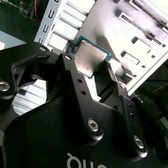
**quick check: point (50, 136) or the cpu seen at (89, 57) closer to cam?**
point (50, 136)

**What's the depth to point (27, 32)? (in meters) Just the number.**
0.335

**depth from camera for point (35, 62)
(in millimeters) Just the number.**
103

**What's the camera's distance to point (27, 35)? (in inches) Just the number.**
13.3

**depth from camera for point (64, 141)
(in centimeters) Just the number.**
6.2

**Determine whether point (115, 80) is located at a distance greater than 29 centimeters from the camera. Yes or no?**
no

